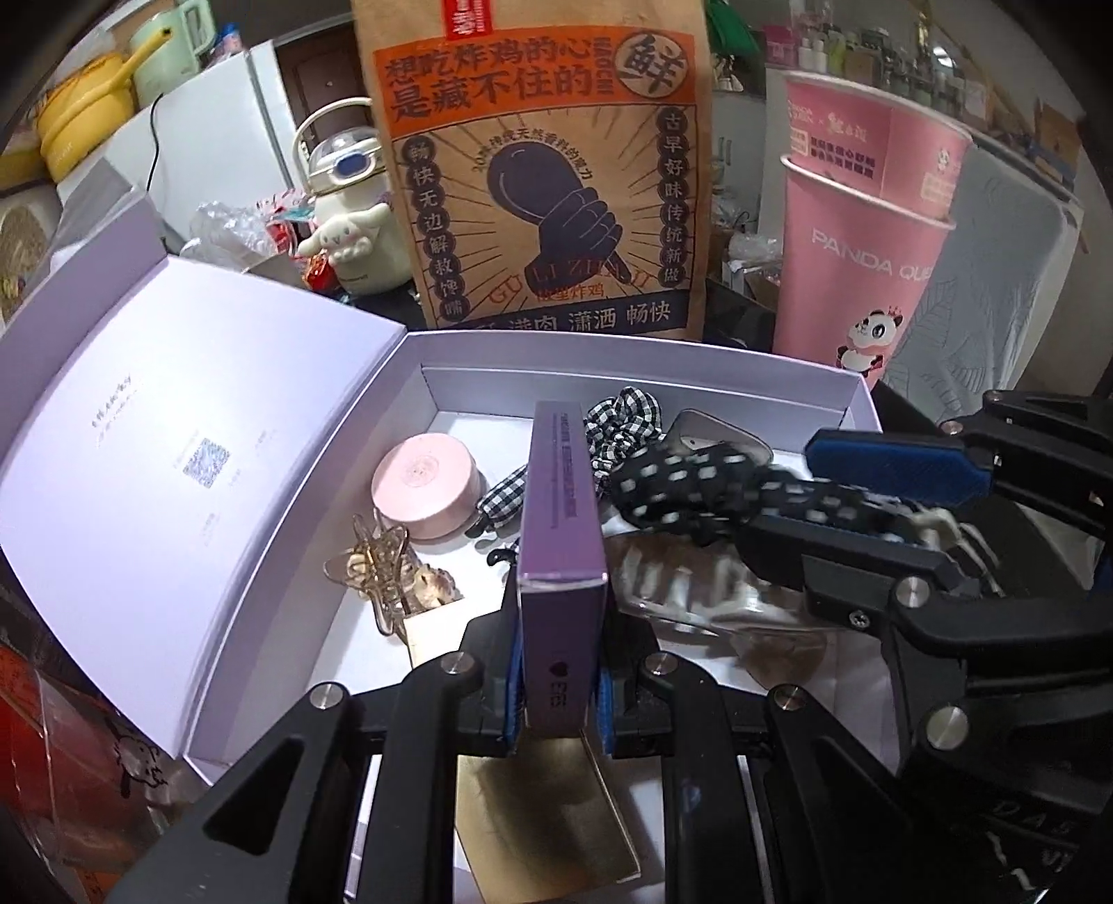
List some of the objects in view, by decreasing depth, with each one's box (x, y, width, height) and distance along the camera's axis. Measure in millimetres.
1. clear plastic bag: [712, 188, 37, 41], 1422 mm
2. clear plastic bag: [727, 232, 56, 40], 1282 mm
3. white cartoon water bottle: [293, 97, 119, 198], 291 mm
4. pink round container: [371, 433, 111, 107], 184 mm
5. black gingham scrunchie: [466, 387, 198, 151], 184 mm
6. gold hair claw clip: [323, 509, 136, 133], 160 mm
7. pink round container: [773, 156, 181, 231], 126 mm
8. black polka dot scrunchie: [611, 443, 310, 102], 114 mm

